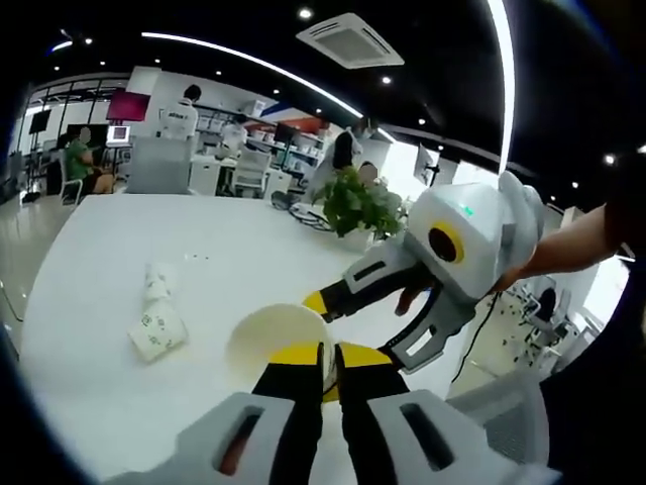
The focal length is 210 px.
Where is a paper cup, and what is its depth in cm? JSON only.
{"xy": [281, 325], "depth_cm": 14.0}
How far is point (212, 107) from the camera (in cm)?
317.5
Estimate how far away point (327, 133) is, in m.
5.264
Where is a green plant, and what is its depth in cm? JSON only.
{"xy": [353, 206], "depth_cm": 76.3}
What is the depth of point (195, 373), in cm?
22.1
